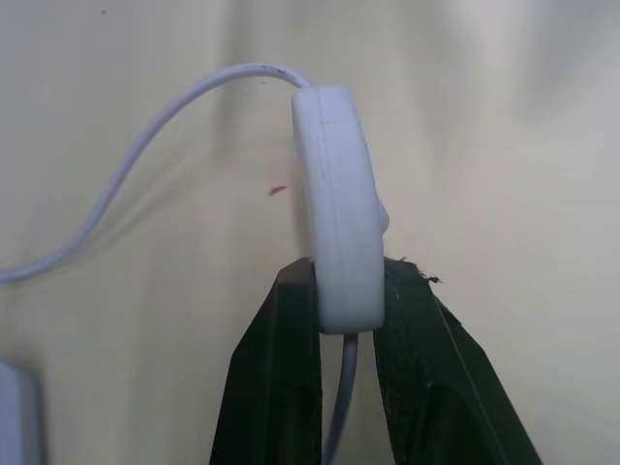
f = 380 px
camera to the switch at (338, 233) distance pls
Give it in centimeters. Roughly 7.4 centimeters from the viewpoint.
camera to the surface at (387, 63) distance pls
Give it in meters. Somewhere near 0.163 meters.
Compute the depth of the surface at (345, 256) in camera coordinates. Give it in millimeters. 73 millimeters or so.
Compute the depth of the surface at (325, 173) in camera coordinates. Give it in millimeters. Close to 76 millimeters.
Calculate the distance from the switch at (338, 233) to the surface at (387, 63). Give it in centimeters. Looks like 11.8 centimeters.
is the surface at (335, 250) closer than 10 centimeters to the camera Yes.
